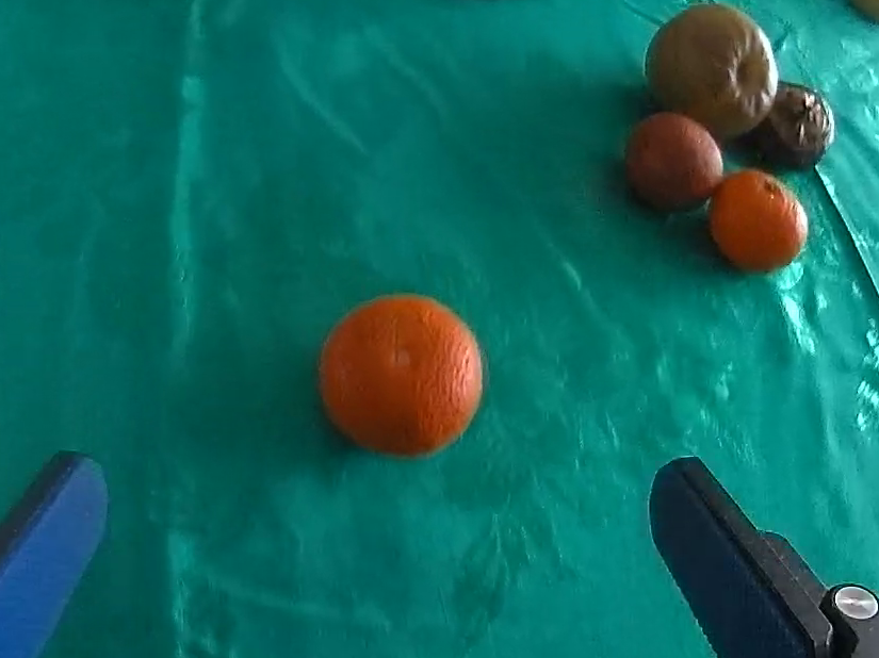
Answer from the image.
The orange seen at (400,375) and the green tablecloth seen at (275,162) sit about 9 cm from each other.
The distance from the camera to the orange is 13 cm.
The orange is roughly 4 cm across.
